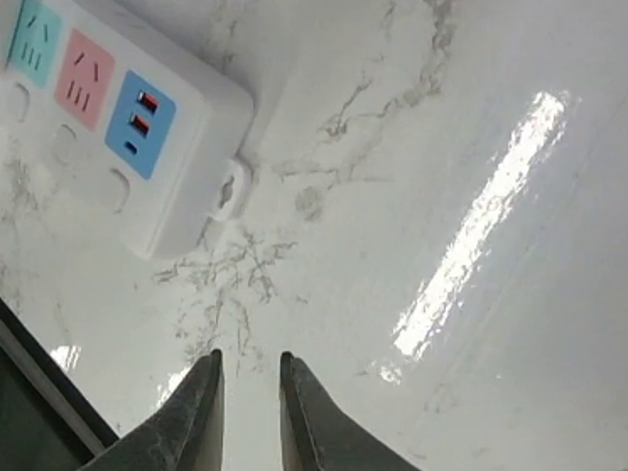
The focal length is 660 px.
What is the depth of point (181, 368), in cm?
31.2
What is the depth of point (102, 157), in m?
0.283
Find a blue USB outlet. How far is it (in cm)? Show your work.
Position in the image: (144, 113)
Edge pixels: (126, 163), (153, 86)
Apparent size = √((153 − 126)² + (163 − 86)²) = 82 px
Real size ≈ 3.3 cm
Depth = focal length × real size ÷ apparent size = 660 × 3.3 ÷ 82 = 26.6 cm
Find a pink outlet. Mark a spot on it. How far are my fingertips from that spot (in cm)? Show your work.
Where the fingertips would meet: pixel (250, 372), depth ≈ 14.9 cm
Pink outlet: pixel (86, 71), depth ≈ 28.4 cm
Ahead = object depth − fingertip depth = 28.4 − 14.9 = 13.5 cm
Right of the fingertips ≈ -7.2 cm
Down from the fingertips ≈ -11.1 cm
Straight-line distance = √(ahead² + right² + down²) = √(13.5² + (-7.2)² + (-11.1)²) = 18.9 cm
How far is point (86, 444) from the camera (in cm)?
37.4
